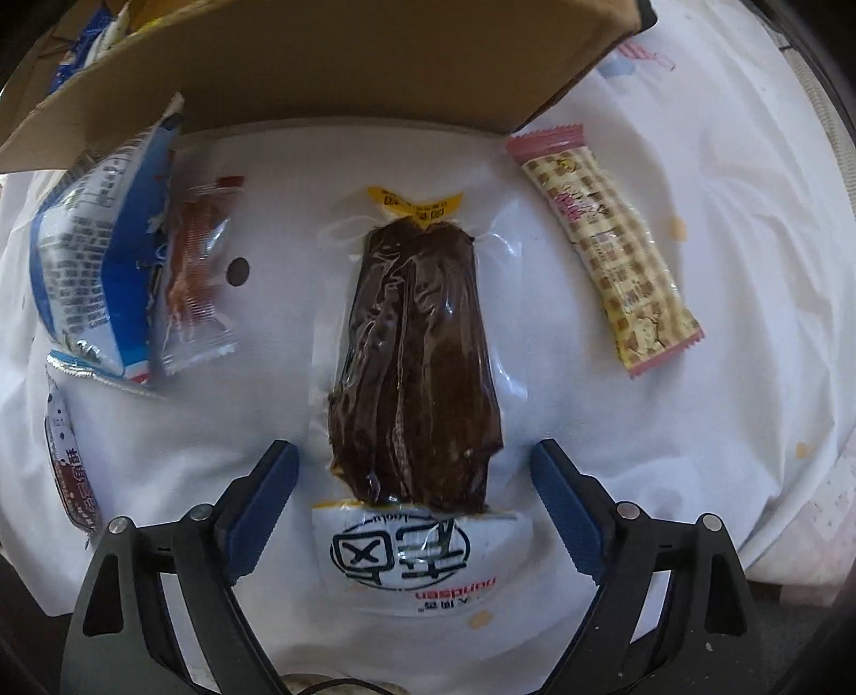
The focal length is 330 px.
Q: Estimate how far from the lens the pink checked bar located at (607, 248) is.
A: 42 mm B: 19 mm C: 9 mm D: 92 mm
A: D
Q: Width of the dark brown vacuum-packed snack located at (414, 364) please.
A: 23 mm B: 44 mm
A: B
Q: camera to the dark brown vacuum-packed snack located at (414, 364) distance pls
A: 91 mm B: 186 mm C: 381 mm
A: A
